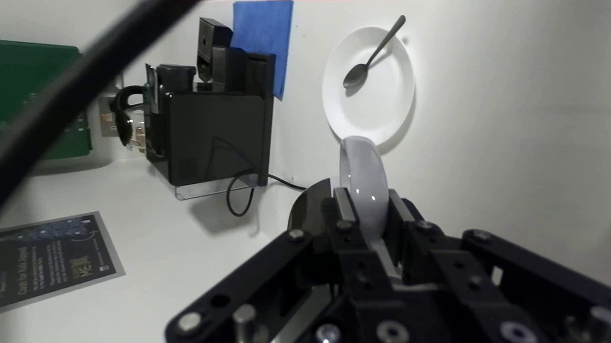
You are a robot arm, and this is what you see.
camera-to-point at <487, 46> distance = 39cm
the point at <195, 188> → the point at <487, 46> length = 57cm
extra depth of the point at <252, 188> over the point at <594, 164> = 49cm
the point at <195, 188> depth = 69cm
